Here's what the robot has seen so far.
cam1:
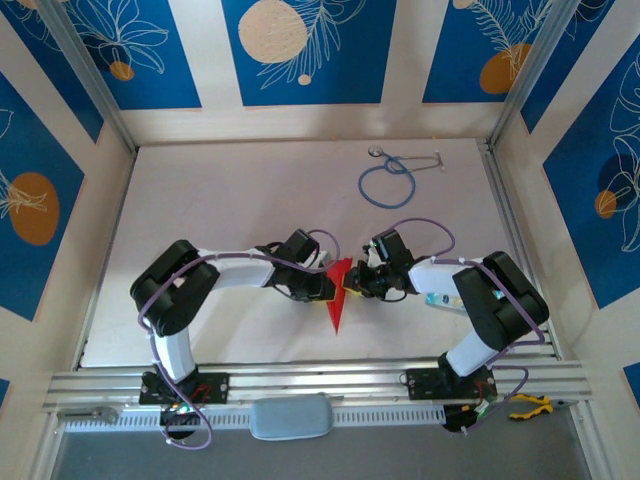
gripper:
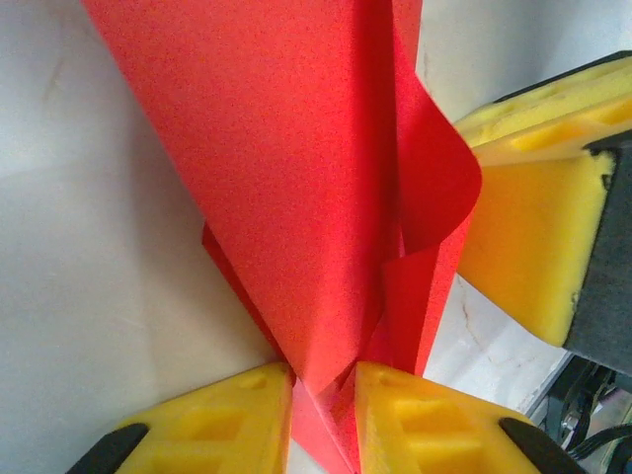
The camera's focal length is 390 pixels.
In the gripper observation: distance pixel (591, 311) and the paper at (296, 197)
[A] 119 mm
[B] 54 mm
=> [B]
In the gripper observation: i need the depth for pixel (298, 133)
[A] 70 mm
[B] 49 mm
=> [A]
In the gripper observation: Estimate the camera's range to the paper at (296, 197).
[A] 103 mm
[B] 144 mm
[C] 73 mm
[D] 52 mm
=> [C]
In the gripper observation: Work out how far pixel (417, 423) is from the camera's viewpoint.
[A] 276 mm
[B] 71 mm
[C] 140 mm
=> [B]
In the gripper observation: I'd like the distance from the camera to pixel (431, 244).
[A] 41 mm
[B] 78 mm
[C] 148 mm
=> [B]
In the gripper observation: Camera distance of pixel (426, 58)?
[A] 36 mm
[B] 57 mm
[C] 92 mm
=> [C]
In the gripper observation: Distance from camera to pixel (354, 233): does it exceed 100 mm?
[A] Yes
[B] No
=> [B]
